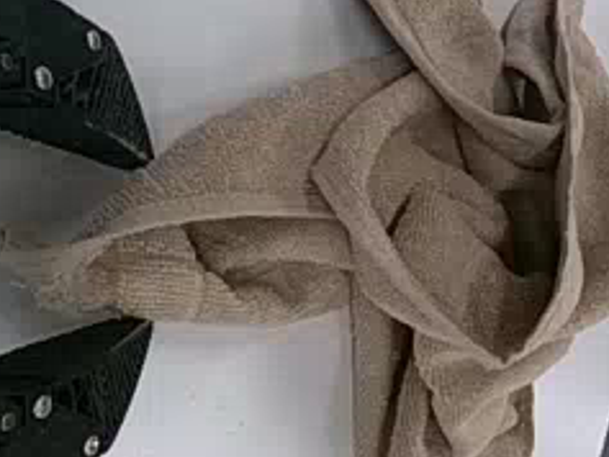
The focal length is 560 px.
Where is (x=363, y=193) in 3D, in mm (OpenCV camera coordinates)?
(22, -13, 204)

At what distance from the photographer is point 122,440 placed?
20.0cm

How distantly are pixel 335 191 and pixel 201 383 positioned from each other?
0.092m

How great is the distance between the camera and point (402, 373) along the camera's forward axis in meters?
0.278

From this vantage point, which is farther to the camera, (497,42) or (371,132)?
(497,42)

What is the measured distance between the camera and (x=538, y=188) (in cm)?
27.4

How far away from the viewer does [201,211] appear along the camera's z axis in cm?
18.0

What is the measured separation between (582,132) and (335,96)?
119 millimetres

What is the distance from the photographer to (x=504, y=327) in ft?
0.760

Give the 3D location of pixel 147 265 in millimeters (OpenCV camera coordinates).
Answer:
(-49, 12, 181)

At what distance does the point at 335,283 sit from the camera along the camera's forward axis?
243mm

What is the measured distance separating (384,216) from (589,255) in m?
0.116

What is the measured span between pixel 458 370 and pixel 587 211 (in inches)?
4.46

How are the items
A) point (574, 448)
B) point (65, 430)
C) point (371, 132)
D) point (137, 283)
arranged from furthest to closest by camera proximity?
1. point (574, 448)
2. point (371, 132)
3. point (137, 283)
4. point (65, 430)

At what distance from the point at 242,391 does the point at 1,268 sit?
0.105 metres

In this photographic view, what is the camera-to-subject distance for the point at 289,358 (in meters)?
0.248

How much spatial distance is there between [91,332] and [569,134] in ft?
0.686

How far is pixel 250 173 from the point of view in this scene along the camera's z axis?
0.650 feet

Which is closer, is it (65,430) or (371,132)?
(65,430)

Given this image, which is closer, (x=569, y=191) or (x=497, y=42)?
(x=569, y=191)

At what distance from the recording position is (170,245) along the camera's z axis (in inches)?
7.45

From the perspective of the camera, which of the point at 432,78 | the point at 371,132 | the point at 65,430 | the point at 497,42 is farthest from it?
the point at 497,42

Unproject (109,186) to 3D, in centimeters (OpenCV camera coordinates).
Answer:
(-6.5, -1.4, 19.3)
